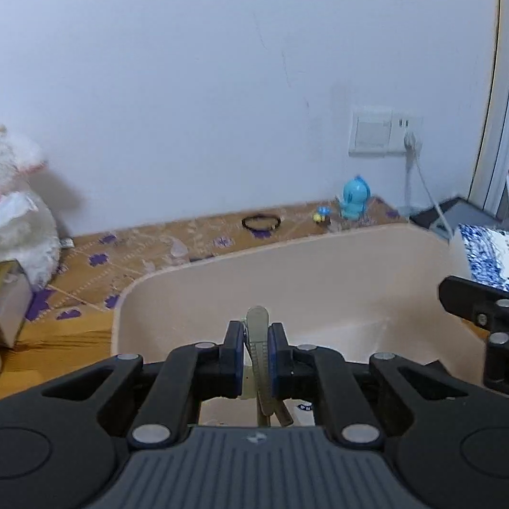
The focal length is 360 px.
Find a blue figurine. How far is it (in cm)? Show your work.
Pixel: (355, 196)
Edges: (344, 217), (364, 180)
Size in the image = √((364 - 344)² + (217 - 180)²) = 42 px
Actual size ≈ 7.2 cm
Distance from the camera = focal length × actual size / size in the image = 360 × 7.2 / 42 = 61.7 cm
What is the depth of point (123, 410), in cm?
7.5
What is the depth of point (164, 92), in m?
0.47
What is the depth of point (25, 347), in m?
0.33
